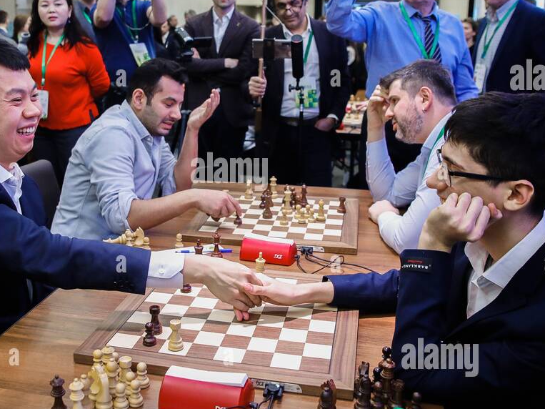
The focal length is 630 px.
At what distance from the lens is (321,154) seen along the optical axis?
4.21m

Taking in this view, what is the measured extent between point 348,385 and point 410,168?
159 cm

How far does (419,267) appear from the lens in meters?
1.51

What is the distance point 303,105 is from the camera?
4.11 meters

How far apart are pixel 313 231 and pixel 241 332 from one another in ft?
3.10

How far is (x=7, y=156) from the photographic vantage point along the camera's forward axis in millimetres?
1798

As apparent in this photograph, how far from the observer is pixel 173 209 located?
7.96 ft

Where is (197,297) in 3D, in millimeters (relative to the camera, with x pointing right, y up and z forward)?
(-220, -273, 1825)

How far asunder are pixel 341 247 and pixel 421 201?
0.33 meters

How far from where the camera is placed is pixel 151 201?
7.91 feet

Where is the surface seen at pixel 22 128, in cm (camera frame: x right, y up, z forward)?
(-73, 22, 179)

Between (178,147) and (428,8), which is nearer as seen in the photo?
(428,8)

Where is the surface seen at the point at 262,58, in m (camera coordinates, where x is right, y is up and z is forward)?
(-0.06, 0.84, 3.62)

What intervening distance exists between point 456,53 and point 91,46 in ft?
7.63

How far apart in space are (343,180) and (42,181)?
4.83 meters

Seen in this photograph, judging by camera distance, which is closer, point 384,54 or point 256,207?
point 256,207

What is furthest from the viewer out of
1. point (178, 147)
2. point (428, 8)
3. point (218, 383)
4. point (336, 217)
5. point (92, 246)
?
point (178, 147)

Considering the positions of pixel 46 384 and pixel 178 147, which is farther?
pixel 178 147

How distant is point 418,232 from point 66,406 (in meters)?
1.38

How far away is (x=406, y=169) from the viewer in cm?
284

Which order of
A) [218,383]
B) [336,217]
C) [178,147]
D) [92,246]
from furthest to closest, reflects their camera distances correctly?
[178,147] → [336,217] → [92,246] → [218,383]

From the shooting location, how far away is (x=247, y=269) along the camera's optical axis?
1.71 m

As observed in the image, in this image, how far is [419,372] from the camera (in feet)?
4.57
